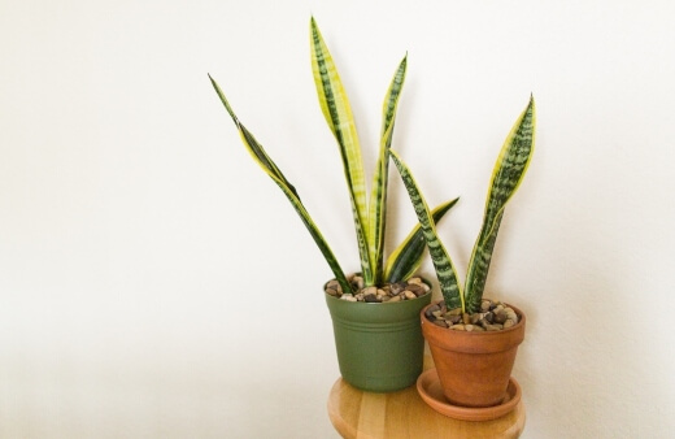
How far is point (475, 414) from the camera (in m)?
0.892
